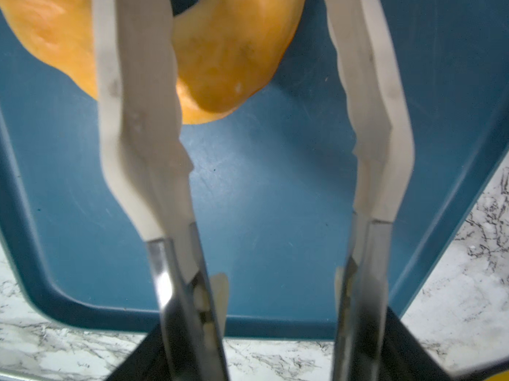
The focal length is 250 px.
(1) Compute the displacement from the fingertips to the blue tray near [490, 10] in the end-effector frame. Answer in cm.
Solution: right: 9.5, then up: 9.3, then forward: 6.2
